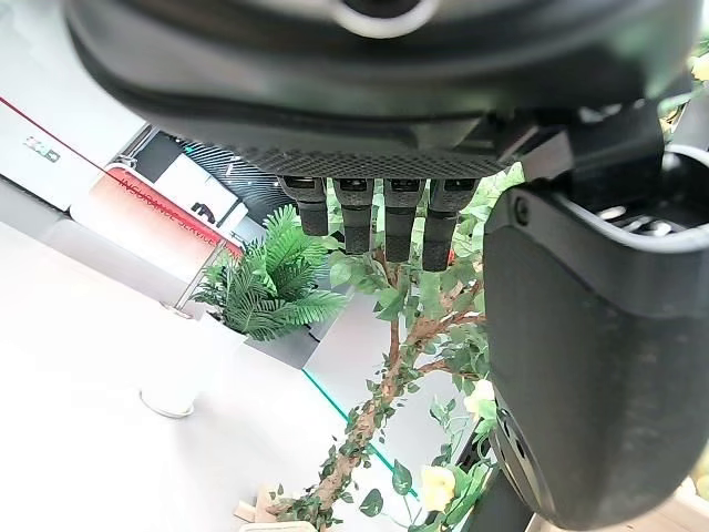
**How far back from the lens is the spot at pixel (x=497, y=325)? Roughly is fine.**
roughly 9 cm

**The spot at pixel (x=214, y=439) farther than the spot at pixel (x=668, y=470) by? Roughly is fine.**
roughly 146 cm

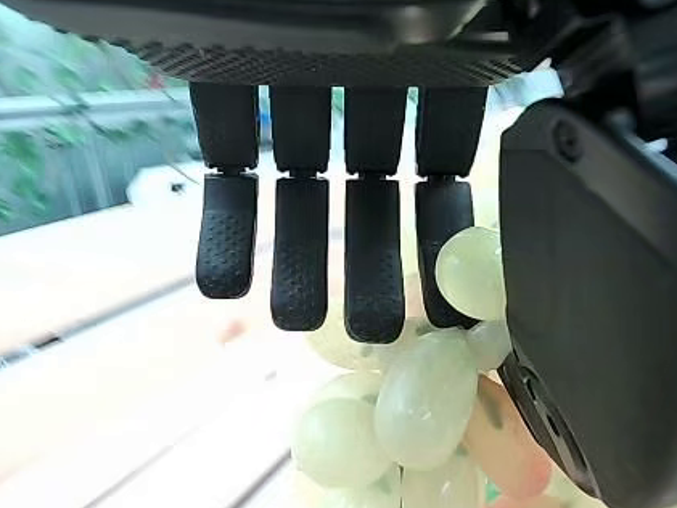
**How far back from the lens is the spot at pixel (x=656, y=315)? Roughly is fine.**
roughly 6 cm

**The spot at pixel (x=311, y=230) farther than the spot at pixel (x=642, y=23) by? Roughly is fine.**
roughly 8 cm

